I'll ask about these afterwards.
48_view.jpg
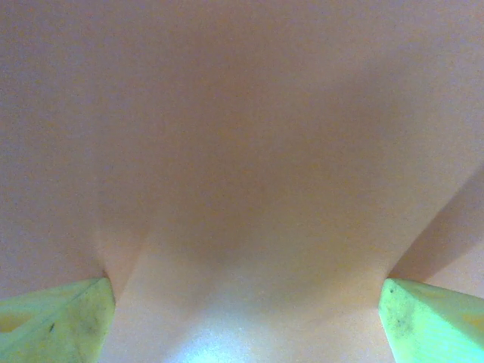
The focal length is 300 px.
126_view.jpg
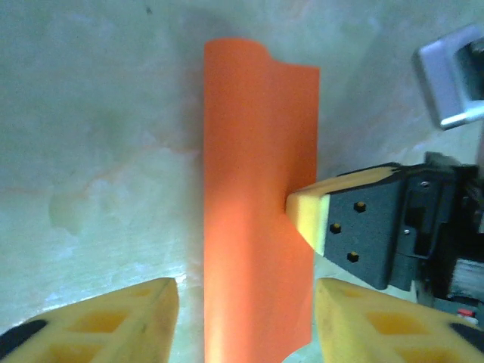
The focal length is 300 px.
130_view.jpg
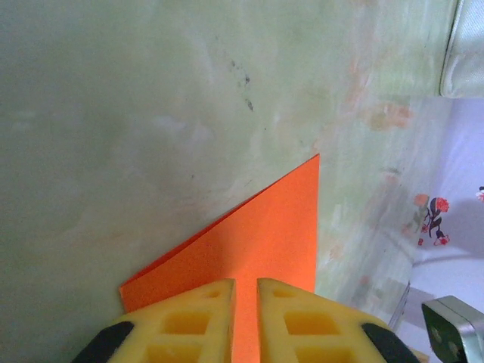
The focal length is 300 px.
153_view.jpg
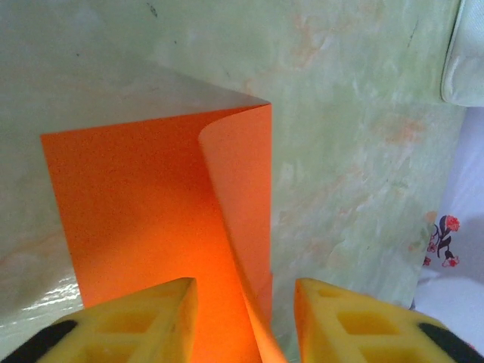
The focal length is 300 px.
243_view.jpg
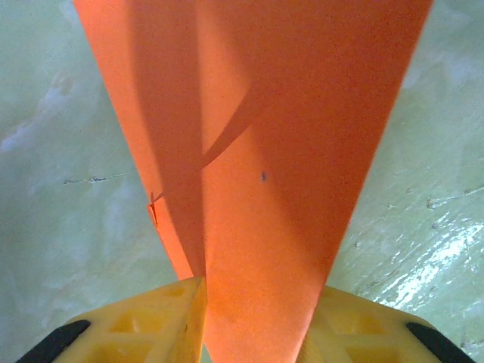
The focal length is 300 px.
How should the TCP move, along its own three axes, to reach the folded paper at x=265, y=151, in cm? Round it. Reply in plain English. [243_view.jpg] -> The fingertips will meet the folded paper at x=265, y=151 after a gripper-frame move of 1 centimeter to the right, 3 centimeters up and 2 centimeters forward.
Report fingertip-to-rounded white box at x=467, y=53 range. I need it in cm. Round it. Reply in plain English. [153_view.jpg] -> The rounded white box at x=467, y=53 is located 39 centimeters from the end effector's fingertips.
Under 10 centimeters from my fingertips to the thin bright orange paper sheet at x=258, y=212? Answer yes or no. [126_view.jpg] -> yes
